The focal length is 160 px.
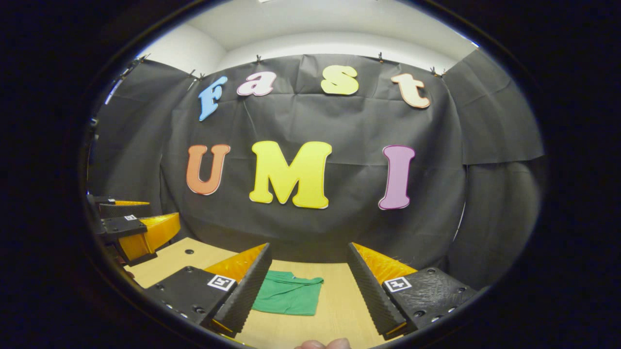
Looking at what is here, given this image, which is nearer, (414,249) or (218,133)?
(414,249)

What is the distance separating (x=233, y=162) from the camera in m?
0.68

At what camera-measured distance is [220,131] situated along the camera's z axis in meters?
0.71

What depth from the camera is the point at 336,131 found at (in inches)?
26.26

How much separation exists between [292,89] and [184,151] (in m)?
0.77

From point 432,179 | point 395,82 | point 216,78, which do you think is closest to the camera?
point 432,179

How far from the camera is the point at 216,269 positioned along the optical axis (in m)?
0.08

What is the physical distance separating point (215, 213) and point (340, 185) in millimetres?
622

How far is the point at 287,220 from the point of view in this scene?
638mm

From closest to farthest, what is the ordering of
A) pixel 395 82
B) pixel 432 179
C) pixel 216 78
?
pixel 432 179 → pixel 395 82 → pixel 216 78

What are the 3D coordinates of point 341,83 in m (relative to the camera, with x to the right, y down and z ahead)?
(0.169, -0.605, 0.706)

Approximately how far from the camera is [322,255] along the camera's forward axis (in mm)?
666

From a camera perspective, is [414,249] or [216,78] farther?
[216,78]

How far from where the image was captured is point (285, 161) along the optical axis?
660mm

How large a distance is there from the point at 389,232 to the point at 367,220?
14.5 centimetres

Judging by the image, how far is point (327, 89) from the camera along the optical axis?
707 mm

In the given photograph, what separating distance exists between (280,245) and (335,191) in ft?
1.25

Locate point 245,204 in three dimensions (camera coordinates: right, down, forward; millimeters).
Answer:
(-302, 136, 655)

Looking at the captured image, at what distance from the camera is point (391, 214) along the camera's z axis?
605mm

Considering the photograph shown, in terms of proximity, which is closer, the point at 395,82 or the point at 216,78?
the point at 395,82

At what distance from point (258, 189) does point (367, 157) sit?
1.621ft

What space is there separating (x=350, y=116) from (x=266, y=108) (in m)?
0.42

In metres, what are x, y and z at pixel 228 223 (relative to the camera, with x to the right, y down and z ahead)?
(-0.400, 0.248, 0.649)
